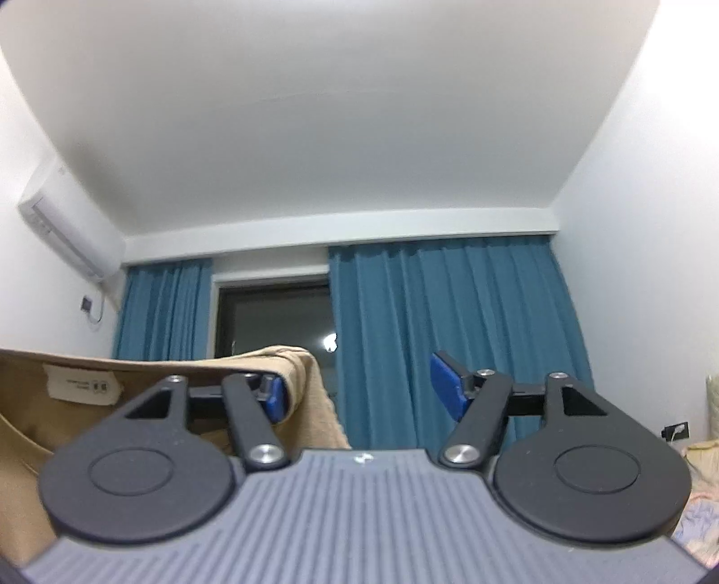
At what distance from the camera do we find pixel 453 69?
1.277 metres

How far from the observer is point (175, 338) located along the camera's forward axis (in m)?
1.750

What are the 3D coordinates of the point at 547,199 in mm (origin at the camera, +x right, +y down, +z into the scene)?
(1334, -626, 2173)

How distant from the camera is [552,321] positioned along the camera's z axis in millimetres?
2035

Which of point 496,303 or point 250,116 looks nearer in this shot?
point 250,116

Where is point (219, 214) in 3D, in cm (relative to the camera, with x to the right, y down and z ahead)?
(-92.8, -43.8, 194.7)

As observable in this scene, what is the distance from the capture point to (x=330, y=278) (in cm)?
212.2

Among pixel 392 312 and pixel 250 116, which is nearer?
pixel 250 116

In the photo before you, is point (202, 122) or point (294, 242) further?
point (294, 242)

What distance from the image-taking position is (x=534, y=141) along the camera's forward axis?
1.696 metres

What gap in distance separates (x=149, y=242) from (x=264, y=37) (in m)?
1.573

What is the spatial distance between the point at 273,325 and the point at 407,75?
1.679 m

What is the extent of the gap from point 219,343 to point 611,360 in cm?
249.7

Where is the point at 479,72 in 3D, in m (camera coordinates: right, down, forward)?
(0.532, -0.997, 1.291)

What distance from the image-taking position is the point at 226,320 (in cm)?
210.4

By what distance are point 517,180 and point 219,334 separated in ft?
7.266

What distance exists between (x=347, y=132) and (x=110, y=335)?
6.327 feet

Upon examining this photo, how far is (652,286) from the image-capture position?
133.7 cm

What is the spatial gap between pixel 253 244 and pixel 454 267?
4.393 feet

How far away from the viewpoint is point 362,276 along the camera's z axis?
2145 mm

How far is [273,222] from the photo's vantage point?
6.846 feet
